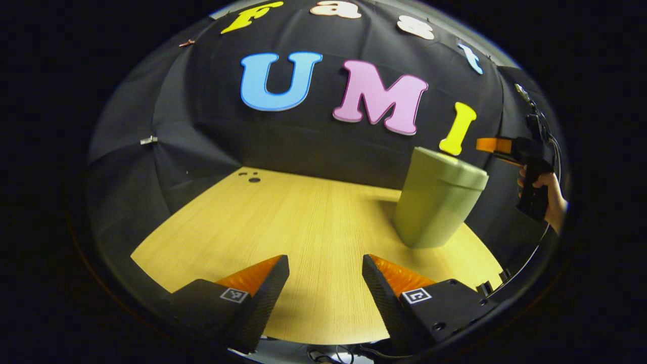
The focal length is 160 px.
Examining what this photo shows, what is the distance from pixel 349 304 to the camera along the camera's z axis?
241 millimetres

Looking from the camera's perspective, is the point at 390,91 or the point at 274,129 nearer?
the point at 390,91

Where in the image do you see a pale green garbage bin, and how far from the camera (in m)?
[434, 205], 0.324 m

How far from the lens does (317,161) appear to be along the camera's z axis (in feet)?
2.301

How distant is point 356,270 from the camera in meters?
0.332

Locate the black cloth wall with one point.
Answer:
(313,141)

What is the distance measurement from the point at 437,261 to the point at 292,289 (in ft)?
1.364

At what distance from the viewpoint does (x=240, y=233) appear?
38.5cm

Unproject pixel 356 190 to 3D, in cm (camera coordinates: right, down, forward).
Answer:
(15.0, 1.2, 73.5)

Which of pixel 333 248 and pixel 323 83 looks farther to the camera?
pixel 323 83

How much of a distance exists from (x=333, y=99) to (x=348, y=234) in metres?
0.543

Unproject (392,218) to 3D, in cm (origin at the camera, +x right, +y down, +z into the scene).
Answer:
(25.0, 12.7, 54.5)

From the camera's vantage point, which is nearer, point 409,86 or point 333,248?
point 333,248

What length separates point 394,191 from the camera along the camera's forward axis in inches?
30.56

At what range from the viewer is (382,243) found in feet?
1.399

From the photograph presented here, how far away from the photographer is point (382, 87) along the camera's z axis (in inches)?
19.10

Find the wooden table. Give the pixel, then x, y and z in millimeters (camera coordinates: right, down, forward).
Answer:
(283, 227), at (-117, 129, 442)

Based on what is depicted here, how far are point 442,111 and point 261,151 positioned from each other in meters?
0.847

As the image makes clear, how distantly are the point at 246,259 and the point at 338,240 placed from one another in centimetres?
24.6

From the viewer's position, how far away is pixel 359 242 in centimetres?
42.4
